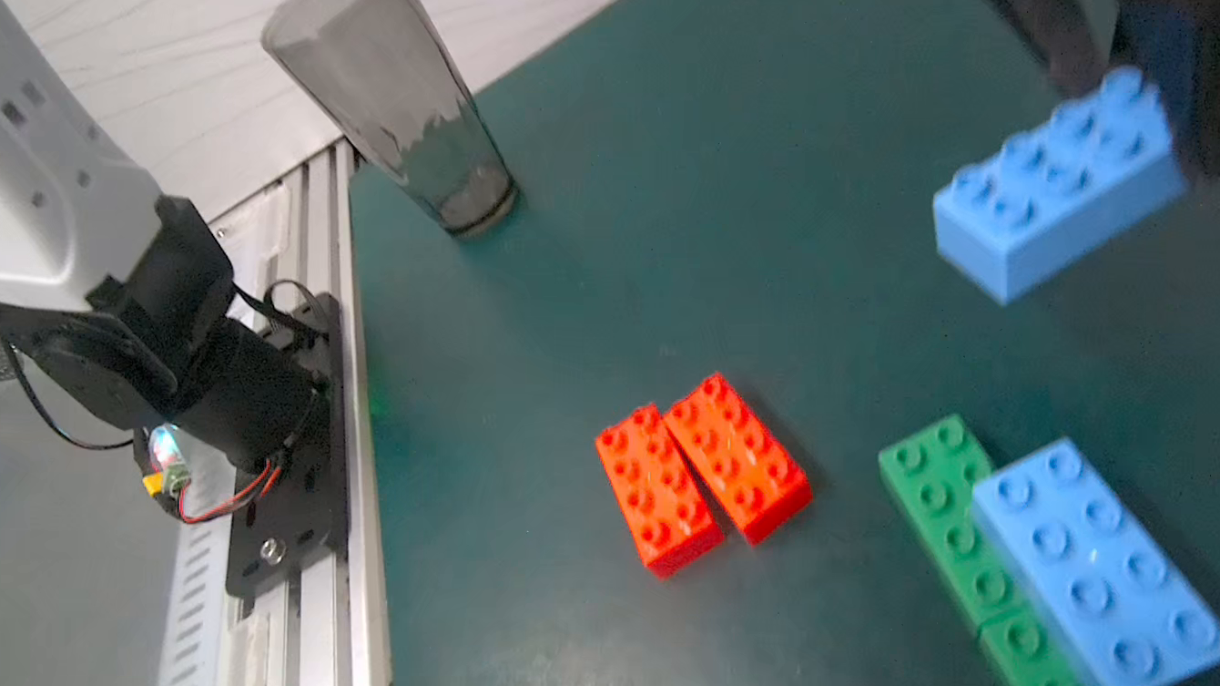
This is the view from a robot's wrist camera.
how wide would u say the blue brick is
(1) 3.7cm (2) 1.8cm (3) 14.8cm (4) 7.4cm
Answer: 1
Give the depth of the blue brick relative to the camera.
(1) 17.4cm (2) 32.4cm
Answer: 1
